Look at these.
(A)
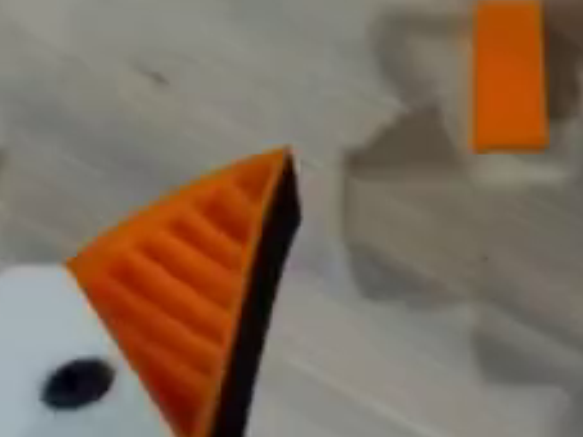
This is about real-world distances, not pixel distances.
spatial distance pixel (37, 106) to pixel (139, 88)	0.038 m.
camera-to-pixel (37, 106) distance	0.359 m.
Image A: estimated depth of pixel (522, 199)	0.323 m.
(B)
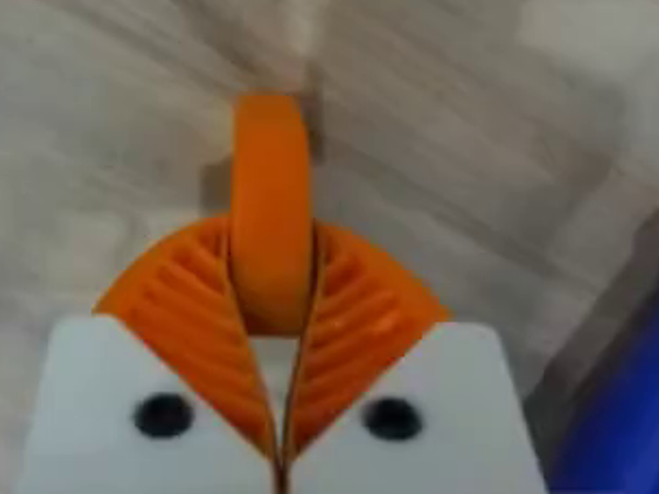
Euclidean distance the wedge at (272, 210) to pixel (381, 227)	0.090 m.
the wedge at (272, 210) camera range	0.185 m.
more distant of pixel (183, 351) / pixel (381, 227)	Pixel (381, 227).
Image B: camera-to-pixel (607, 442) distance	0.268 m.
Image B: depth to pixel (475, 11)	0.245 m.
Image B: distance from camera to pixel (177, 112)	0.251 m.
